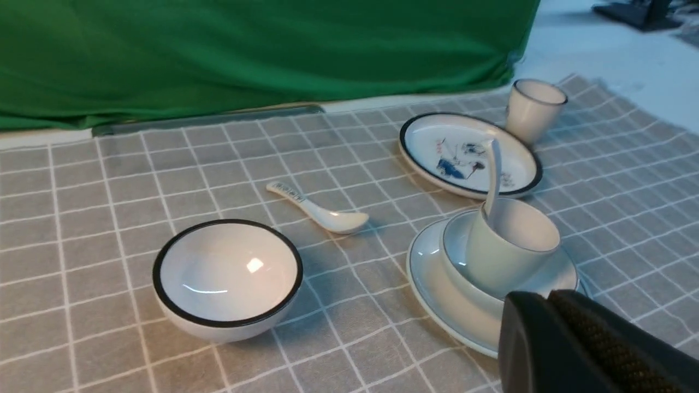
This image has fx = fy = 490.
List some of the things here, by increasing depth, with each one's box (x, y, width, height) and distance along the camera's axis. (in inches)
1. white bowl: [153, 219, 150, 123], 16.2 in
2. white spoon: [483, 139, 18, 89], 16.3 in
3. white cup: [462, 198, 98, 101], 16.4 in
4. white saucer: [406, 219, 171, 139], 17.0 in
5. gray checkered tablecloth: [0, 76, 699, 317], 18.2 in
6. white bowl: [440, 210, 64, 109], 18.6 in
7. white spoon: [266, 182, 103, 52], 20.1 in
8. green cloth: [0, 0, 538, 129], 21.3 in
9. white plate with black rim: [399, 113, 144, 86], 26.5 in
10. white cup: [505, 79, 63, 66], 26.7 in

